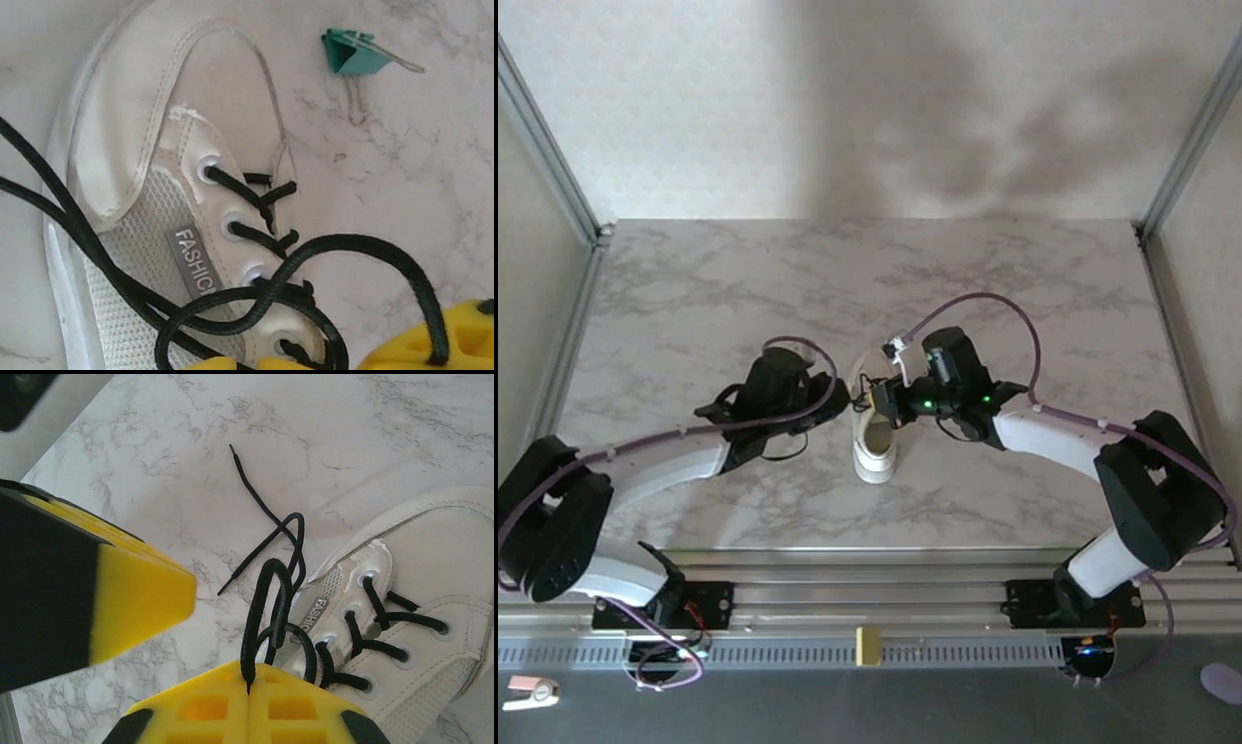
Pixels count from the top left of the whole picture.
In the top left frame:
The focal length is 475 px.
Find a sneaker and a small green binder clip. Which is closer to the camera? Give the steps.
Sneaker: at (148, 128), depth ≈ 14.4 cm
Small green binder clip: at (353, 53), depth ≈ 28.4 cm
Compare the depths: 14.4 < 28.4
Answer: sneaker
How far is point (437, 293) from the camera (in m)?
0.387
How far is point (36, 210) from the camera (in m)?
0.164
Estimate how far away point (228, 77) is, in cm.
16.8
